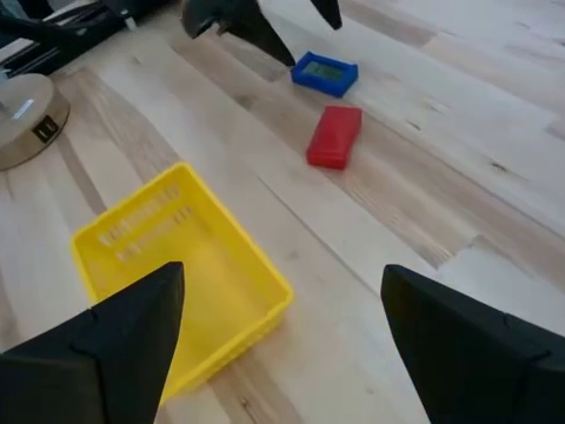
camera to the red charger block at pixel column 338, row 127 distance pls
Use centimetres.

Roughly 34.7 cm.

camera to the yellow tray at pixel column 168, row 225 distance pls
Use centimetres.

Roughly 34.0 cm.

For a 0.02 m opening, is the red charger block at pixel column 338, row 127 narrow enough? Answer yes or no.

No.

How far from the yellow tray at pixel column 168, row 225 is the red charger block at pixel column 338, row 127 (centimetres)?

roughly 17.6 cm

